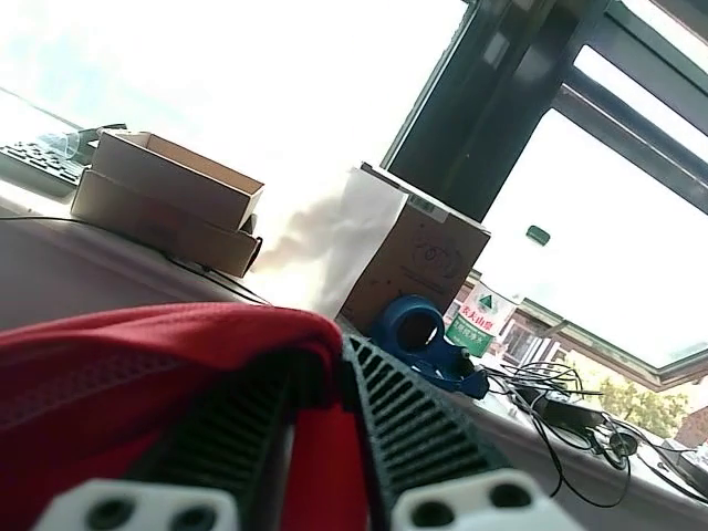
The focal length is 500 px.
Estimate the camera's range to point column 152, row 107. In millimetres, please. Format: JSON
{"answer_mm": 929}
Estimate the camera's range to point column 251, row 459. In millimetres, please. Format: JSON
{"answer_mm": 89}
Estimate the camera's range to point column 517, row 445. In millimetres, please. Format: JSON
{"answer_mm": 719}
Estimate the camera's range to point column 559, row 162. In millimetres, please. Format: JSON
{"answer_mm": 1039}
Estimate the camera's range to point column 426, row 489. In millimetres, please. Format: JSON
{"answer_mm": 77}
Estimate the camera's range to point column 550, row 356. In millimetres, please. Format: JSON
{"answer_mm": 1115}
